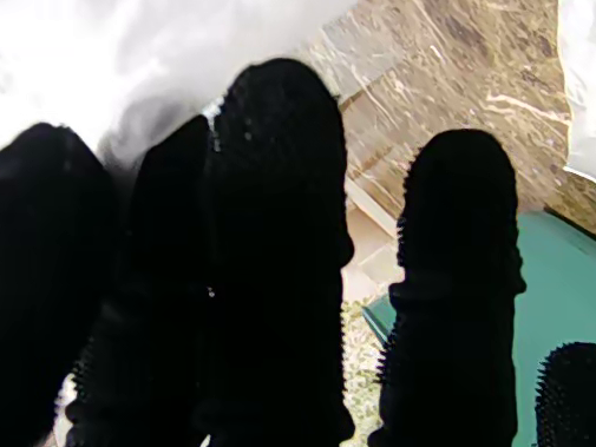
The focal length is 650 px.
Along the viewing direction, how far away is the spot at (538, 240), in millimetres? It's 439 millimetres away.
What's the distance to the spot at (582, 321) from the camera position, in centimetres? Roughly 38.3 centimetres from the viewpoint.
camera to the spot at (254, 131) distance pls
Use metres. Roughly 0.086 metres.
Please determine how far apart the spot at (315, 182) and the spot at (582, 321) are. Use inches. ~13.4 inches
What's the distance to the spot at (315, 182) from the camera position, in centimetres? About 8.9 centimetres.
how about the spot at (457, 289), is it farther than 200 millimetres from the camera no
